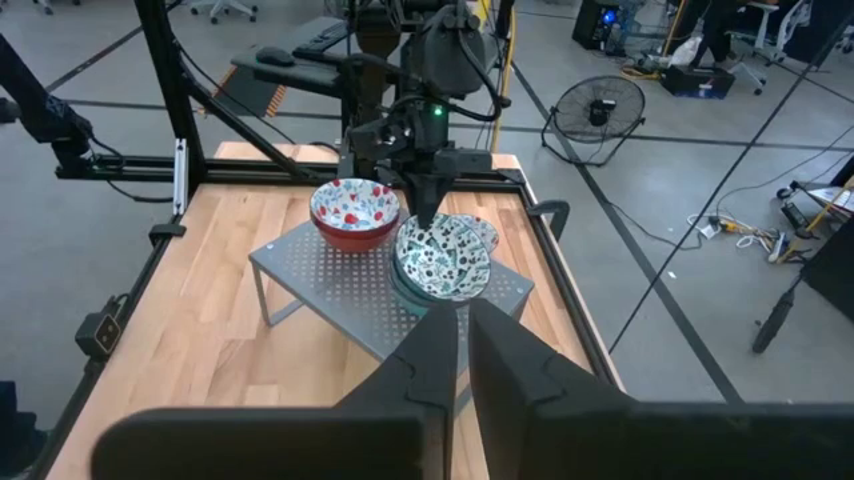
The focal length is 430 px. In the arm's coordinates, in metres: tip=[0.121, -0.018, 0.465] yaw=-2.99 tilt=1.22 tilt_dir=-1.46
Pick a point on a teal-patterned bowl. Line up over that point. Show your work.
Teal-patterned bowl: pixel (443, 254)
Where the gripper would land: below the image
Offset right in the image ~ 0.038 m
Offset up in the image ~ 0.302 m
Image right, in the arm's axes = (cos(yaw), sin(yaw)) = (cos(-2.99), sin(-2.99)) = (-0.989, -0.151)
Image up, in the arm's axes = (-sin(yaw), cos(yaw)) = (0.151, -0.989)
Move = offset right * image right + offset up * image up = 0.038 * (-0.989, -0.151) + 0.302 * (0.151, -0.989) = (0.008, -0.304) m
New position = tip + move = (0.121, -0.018) + (0.008, -0.304) = (0.129, -0.322) m
Distance to move = sqrt(0.008**2 + (-0.304)**2) = 0.304 m
Lined up before the move (within 0.02 m)? 0.304 >= 0.02, so no
